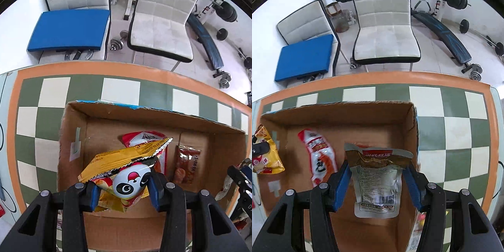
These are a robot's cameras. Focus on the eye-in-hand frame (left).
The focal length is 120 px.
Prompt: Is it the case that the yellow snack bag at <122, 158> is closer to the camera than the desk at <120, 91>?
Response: Yes

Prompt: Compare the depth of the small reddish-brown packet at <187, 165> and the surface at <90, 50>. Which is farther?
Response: The surface at <90, 50>

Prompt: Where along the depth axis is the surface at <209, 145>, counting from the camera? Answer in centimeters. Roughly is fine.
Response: 24 centimeters

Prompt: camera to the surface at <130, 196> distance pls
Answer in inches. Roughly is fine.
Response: 3 inches

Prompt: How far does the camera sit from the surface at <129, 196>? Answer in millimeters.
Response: 85 millimeters

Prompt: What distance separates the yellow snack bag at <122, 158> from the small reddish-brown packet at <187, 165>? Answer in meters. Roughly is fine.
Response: 0.20 meters

